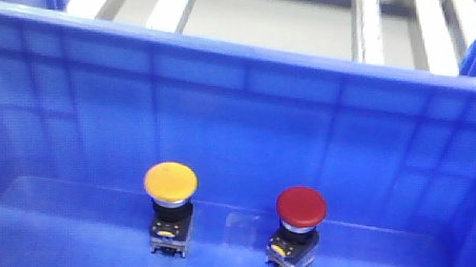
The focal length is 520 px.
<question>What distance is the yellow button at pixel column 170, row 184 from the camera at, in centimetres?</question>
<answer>38.4 cm</answer>
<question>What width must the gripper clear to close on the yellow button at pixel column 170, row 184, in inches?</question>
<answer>1.5 in</answer>
